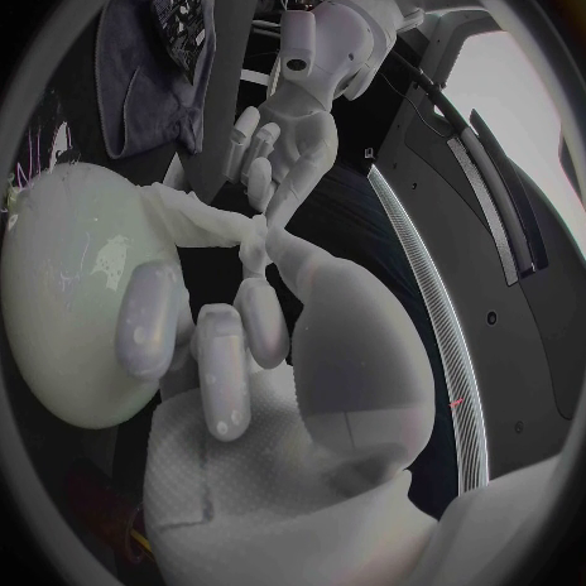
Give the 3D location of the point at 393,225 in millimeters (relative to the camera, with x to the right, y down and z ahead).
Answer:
(1173, -626, 1725)

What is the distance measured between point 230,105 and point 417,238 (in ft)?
5.769

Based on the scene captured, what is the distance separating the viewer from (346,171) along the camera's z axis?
202.6 centimetres

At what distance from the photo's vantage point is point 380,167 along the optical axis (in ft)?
6.623

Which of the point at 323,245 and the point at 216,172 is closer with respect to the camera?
the point at 216,172

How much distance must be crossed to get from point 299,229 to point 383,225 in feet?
3.580

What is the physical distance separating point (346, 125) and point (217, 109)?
7.416ft

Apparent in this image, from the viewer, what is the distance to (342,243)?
1224 mm

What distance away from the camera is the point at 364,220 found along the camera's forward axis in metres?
1.520

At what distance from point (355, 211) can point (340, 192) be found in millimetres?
239

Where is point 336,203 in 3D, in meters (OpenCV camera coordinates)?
(0.406, -0.660, 1.464)

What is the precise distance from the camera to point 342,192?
1635 millimetres

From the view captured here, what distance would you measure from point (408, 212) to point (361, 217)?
1.995 ft

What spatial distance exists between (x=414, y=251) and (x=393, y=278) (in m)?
0.460

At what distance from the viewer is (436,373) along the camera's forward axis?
3.150 feet

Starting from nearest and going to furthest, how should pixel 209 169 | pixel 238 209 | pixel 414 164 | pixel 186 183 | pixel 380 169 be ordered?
pixel 186 183 → pixel 209 169 → pixel 238 209 → pixel 414 164 → pixel 380 169

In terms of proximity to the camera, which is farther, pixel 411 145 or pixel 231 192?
pixel 411 145

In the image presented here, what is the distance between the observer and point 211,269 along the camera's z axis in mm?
705

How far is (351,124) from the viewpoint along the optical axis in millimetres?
1802

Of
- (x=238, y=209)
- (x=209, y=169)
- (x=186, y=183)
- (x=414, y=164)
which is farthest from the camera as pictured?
(x=414, y=164)

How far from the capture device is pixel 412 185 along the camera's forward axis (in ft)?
4.881

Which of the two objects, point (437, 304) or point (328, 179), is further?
point (328, 179)

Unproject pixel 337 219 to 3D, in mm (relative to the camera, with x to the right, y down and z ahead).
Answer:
(379, -497, 1351)
